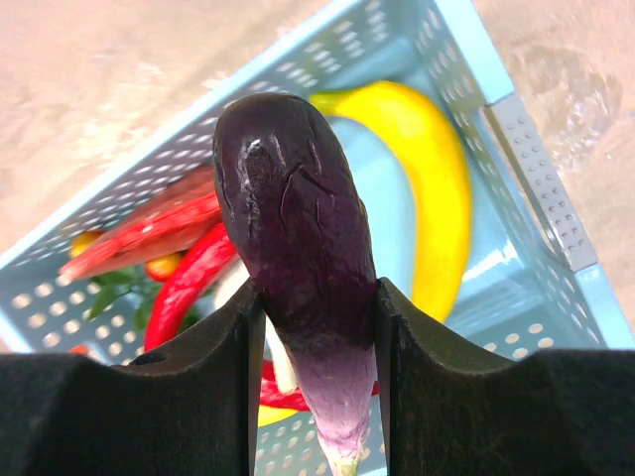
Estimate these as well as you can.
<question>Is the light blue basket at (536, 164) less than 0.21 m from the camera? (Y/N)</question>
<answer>Y</answer>
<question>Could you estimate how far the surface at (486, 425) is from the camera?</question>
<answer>About 0.054 m from the camera.</answer>
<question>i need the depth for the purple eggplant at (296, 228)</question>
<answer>Its depth is about 0.110 m.</answer>
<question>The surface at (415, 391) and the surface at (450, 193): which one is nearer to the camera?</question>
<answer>The surface at (415, 391) sits closer.</answer>
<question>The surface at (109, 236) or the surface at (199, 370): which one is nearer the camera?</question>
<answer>Looks like the surface at (199, 370).</answer>
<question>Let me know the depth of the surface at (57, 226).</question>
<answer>Somewhere near 0.203 m.</answer>
